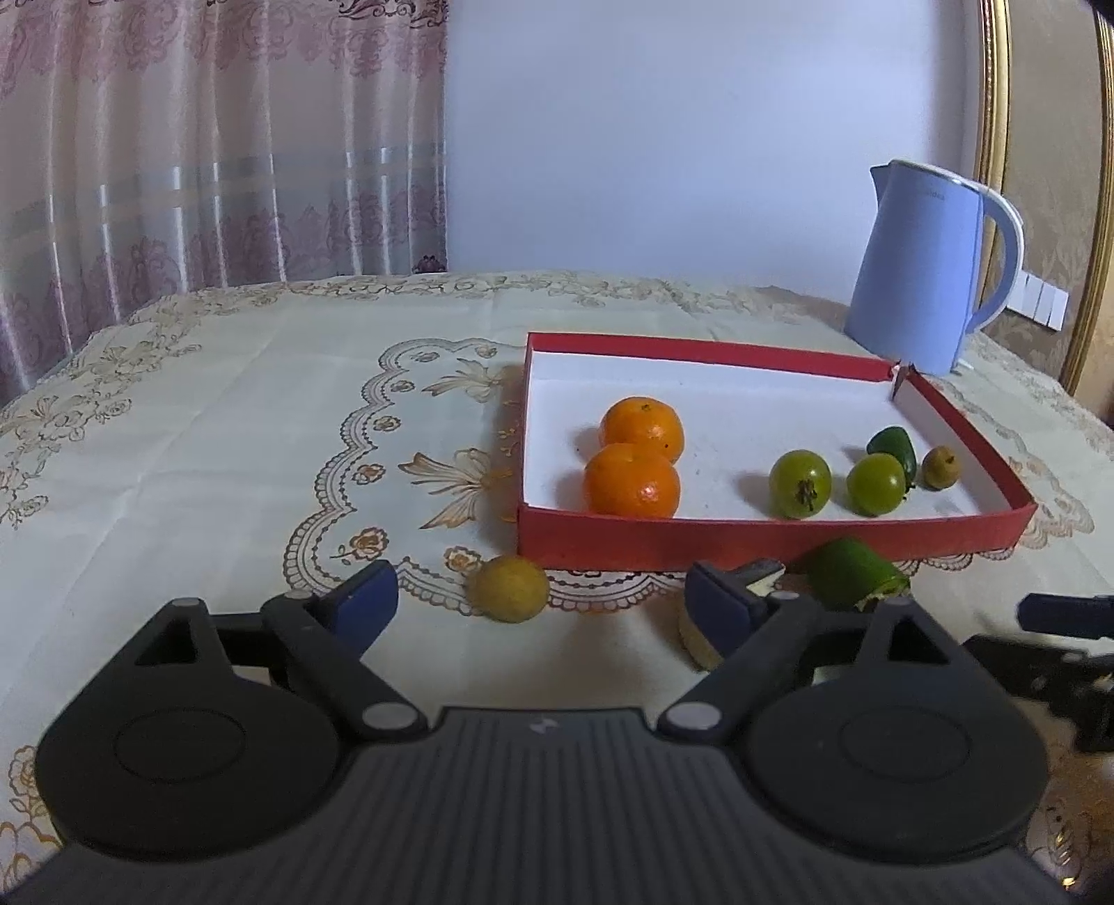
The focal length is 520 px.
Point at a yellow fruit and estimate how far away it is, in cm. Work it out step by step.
Position in the image: (508, 589)
Edge pixels: (508, 555), (508, 622)
Apparent size = 622 - 555 = 67 px
Real size ≈ 2.4 cm
Depth = focal length × real size / apparent size = 520 × 2.4 / 67 = 18.6 cm
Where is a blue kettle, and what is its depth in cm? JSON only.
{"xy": [911, 312], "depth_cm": 44.6}
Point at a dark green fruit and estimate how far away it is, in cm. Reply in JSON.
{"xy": [891, 441], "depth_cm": 26.7}
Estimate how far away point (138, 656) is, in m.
0.064
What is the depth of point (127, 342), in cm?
41.5
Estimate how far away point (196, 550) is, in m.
0.200
